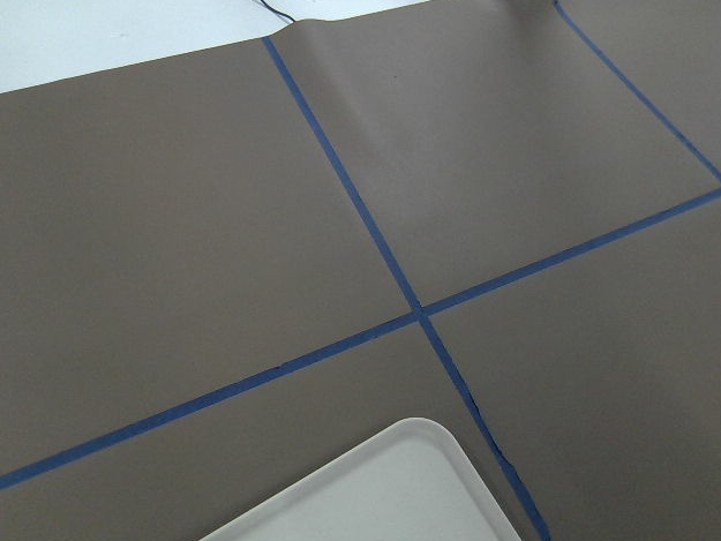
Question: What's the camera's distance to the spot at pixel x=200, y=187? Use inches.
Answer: 21 in

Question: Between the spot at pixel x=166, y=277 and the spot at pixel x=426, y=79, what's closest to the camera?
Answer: the spot at pixel x=166, y=277

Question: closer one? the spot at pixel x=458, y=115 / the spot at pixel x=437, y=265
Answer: the spot at pixel x=437, y=265

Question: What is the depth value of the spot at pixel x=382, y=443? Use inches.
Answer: 16 in

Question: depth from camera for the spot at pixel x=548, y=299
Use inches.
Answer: 20 in

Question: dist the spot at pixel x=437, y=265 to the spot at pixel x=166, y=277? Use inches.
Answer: 10 in

